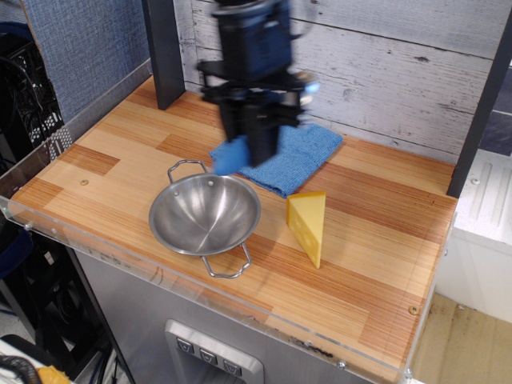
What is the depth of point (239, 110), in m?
0.356
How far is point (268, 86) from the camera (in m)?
0.319
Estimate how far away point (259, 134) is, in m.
0.340
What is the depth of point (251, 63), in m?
0.320
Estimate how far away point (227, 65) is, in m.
0.333
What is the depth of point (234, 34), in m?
0.316
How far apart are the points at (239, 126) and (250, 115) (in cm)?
2.9
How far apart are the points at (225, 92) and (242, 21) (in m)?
0.063
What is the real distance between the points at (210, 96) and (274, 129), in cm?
5.7
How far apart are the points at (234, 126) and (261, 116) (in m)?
0.033
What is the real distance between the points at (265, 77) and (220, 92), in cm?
4.1
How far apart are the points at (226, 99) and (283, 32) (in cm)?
6.1
